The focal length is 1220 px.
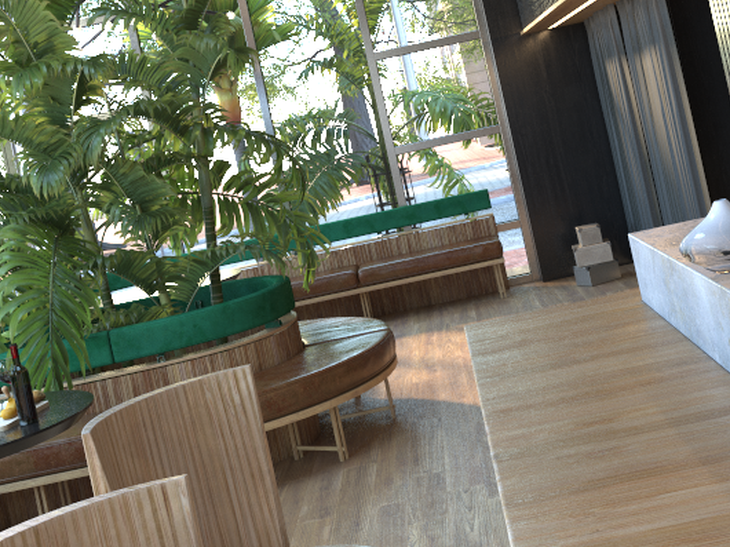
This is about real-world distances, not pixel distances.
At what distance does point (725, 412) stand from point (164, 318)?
460 centimetres

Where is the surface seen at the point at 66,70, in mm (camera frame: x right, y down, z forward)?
(-1543, -1042, 6252)

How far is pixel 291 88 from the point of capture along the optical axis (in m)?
10.3

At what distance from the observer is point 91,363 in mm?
6138

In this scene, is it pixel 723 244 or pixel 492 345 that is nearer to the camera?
pixel 723 244

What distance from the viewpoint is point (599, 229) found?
943cm

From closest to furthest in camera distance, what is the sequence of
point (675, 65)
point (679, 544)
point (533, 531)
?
point (679, 544)
point (533, 531)
point (675, 65)

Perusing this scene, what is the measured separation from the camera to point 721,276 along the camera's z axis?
1981 millimetres

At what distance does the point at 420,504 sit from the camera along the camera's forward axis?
17.0ft

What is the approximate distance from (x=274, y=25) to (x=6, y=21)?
3919 millimetres

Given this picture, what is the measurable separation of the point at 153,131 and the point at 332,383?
1.78 meters

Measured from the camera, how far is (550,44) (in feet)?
32.5

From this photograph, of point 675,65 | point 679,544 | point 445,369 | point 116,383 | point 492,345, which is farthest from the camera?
point 445,369

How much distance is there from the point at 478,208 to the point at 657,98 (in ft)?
9.85

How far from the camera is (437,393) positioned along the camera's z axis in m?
7.07

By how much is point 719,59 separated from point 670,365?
5.14m

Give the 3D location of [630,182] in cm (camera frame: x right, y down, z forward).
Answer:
(200, -68, 921)

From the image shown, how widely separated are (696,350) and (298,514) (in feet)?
11.4

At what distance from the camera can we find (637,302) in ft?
8.97

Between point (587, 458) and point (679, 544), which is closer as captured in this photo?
point (679, 544)

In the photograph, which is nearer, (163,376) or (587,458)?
(587,458)

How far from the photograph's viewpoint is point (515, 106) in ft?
32.7

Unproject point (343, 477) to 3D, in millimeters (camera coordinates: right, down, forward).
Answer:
(-95, 926, 5821)
